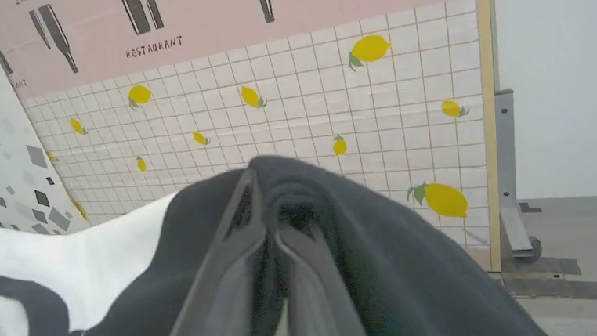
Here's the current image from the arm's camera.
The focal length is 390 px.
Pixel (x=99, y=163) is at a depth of 44.5 inches.
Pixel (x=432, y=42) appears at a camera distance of 28.3 inches.
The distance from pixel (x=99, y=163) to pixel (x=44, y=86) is 10.8 inches.
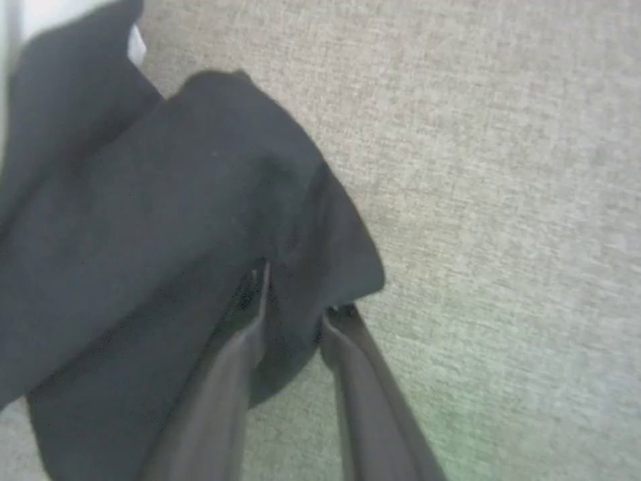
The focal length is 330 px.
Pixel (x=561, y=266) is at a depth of 3.9 inches.
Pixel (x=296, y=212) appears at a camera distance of 3.7 inches.
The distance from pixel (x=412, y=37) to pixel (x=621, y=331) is 4.1 inches.
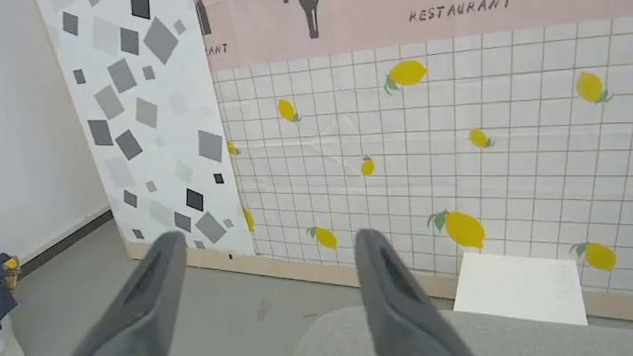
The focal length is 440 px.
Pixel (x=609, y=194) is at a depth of 35.0 inches.
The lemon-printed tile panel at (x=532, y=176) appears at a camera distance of 36.3 inches.
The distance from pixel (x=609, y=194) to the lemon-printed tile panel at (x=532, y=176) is 5.3 inches.
